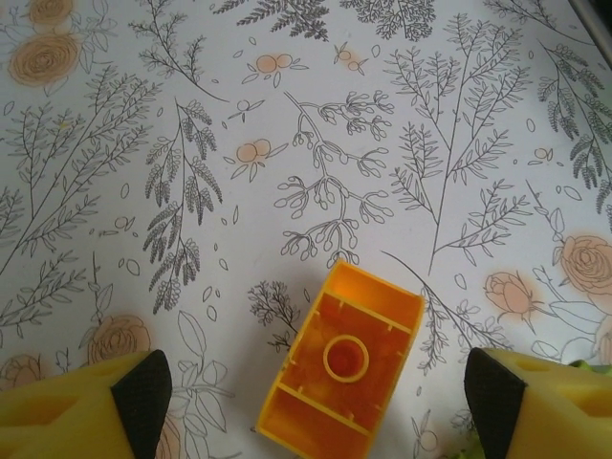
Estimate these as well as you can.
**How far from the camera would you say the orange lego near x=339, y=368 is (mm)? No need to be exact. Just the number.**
113

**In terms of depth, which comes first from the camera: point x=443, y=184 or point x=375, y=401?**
point x=375, y=401

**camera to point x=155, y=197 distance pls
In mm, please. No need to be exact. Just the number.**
177

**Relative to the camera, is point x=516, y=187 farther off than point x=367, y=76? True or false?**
false

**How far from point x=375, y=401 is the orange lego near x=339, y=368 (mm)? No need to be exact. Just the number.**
14

